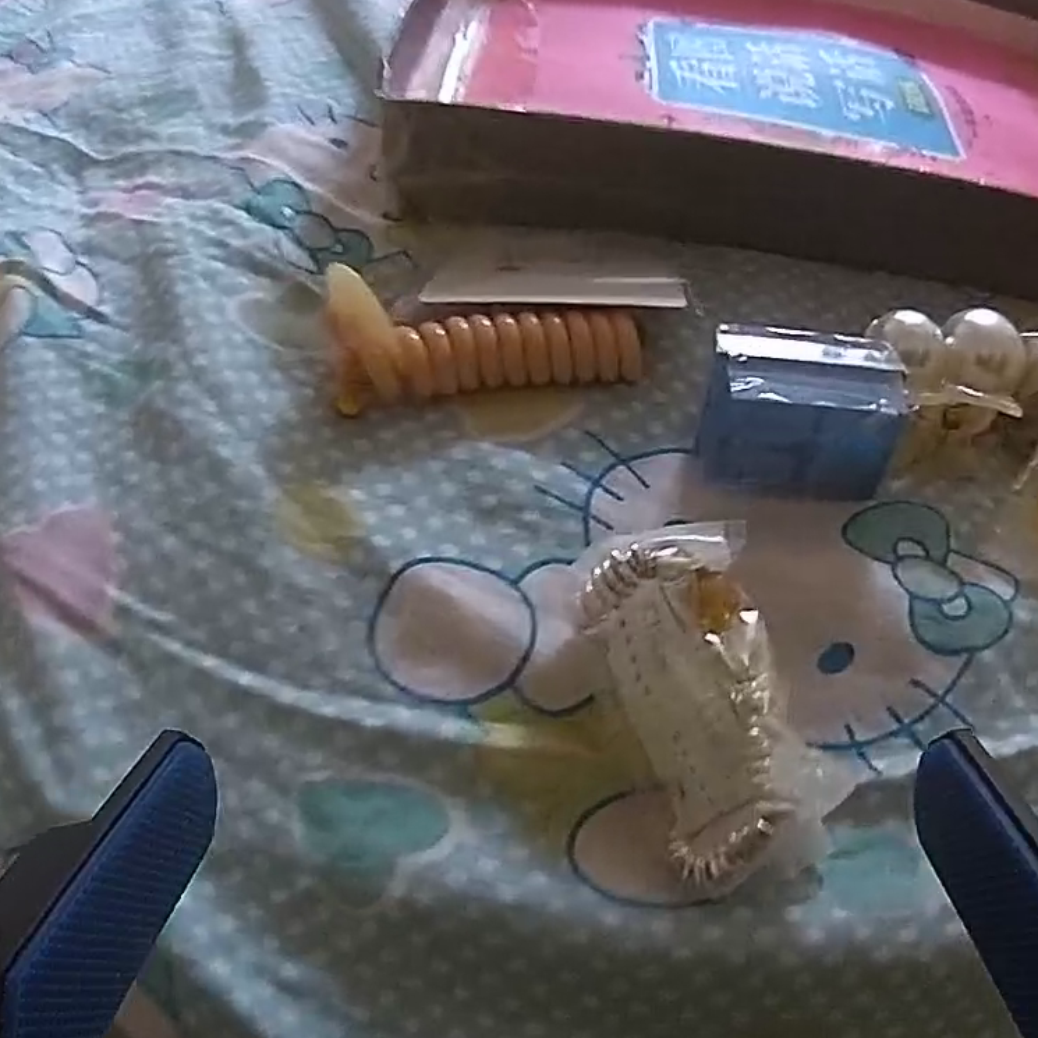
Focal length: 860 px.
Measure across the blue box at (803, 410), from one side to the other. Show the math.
True size ≈ 3.6 cm
Opposite edges: (793, 495), (813, 333)
Apparent size = √((813 - 793)² + (495 - 333)²) = 163 px
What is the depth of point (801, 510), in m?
0.19
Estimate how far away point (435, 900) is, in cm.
14.2
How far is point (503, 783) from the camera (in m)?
0.15
